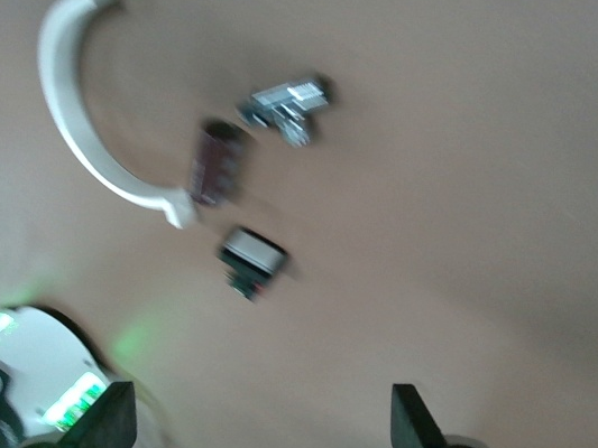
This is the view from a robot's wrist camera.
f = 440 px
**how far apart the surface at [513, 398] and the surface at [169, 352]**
36.2 centimetres

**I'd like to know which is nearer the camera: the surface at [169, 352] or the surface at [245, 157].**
The surface at [245, 157]

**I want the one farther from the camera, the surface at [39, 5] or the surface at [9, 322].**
The surface at [9, 322]

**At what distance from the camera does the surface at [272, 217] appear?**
35.1 centimetres

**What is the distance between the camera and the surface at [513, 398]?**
34.5 centimetres

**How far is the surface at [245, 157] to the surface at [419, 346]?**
20.8 centimetres

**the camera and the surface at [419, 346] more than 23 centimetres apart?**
Yes

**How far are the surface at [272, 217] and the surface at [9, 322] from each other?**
45.3 centimetres

